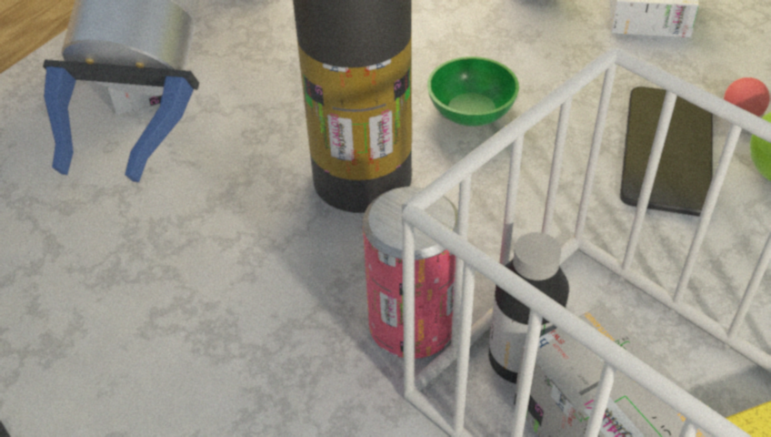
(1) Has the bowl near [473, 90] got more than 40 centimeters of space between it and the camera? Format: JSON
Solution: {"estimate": true}
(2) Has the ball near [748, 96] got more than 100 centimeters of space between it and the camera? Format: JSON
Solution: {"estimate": false}
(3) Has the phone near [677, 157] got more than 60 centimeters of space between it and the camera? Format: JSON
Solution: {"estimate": true}
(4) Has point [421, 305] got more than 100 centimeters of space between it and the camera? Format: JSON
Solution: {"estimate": false}
